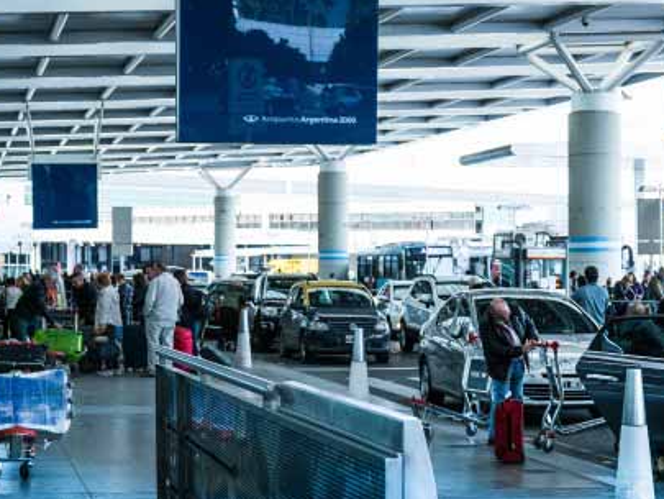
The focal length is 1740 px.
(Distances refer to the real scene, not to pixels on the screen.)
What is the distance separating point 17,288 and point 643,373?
29.2m

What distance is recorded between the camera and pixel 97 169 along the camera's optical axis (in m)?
51.3

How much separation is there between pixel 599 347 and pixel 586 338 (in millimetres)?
5979

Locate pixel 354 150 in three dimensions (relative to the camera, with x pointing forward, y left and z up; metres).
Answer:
(70.78, -0.93, 4.03)

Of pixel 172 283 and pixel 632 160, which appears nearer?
pixel 172 283

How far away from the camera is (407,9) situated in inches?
1366

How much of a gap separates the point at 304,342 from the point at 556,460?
1937 centimetres

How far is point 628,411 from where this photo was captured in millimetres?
13426

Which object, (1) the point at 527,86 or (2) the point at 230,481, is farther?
(1) the point at 527,86

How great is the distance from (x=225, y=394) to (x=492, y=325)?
959cm

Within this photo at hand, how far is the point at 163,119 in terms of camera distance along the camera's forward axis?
59370 mm

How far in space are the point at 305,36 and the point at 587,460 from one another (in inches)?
194

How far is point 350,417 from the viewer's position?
5.72 metres

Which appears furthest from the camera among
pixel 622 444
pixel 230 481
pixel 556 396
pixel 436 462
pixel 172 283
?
pixel 172 283

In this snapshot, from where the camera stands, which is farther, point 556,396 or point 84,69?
point 84,69

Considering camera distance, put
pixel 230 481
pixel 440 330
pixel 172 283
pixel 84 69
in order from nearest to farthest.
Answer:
pixel 230 481
pixel 440 330
pixel 172 283
pixel 84 69

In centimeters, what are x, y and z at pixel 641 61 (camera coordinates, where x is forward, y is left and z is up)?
(4117, -737, 447)

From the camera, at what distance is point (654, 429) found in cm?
1523

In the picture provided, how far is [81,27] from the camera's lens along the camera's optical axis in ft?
126

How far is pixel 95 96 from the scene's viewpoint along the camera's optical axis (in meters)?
51.3

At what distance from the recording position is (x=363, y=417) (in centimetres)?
554

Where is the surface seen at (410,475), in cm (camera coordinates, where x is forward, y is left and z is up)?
(505, -23, -65)

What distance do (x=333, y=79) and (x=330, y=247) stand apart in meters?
55.7
